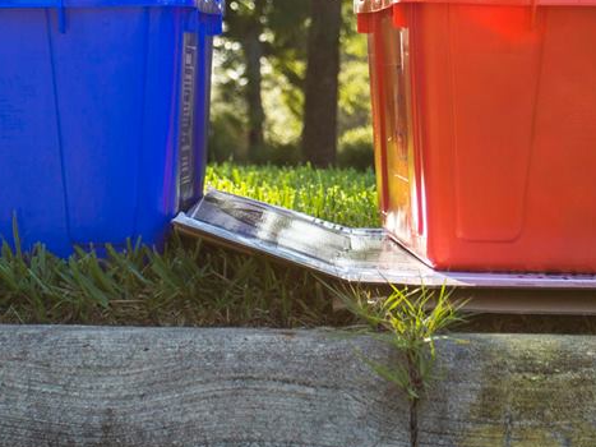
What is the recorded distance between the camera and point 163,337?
8.46 ft

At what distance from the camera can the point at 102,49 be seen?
3041mm

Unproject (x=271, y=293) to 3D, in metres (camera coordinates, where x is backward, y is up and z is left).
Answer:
(-2.94, -0.18, 0.07)

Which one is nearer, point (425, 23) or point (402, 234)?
point (425, 23)

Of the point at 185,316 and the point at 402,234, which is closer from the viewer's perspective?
the point at 185,316

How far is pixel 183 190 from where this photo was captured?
133 inches

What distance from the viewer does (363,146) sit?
21979mm

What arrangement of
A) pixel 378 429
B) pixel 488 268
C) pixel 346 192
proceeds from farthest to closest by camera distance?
pixel 346 192 > pixel 488 268 > pixel 378 429

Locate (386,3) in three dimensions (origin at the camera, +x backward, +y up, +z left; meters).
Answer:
(-3.20, 0.61, -0.25)

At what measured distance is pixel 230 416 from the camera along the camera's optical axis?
253 cm

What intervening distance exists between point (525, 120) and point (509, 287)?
1.41 ft

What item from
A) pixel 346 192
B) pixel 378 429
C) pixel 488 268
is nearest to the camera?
pixel 378 429

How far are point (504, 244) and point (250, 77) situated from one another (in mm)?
22946

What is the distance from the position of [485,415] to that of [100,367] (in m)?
0.85

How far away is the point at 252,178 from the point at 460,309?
296 centimetres

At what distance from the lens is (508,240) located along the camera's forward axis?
296cm

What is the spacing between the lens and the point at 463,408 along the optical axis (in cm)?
254

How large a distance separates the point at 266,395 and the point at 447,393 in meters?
0.39

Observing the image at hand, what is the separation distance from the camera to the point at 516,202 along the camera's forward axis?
2.94 meters

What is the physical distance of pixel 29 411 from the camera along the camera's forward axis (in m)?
2.55

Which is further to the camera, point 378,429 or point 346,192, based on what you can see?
point 346,192

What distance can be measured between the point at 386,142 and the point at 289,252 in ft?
2.55

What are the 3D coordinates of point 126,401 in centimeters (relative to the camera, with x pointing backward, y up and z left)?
(-254, -38, 37)
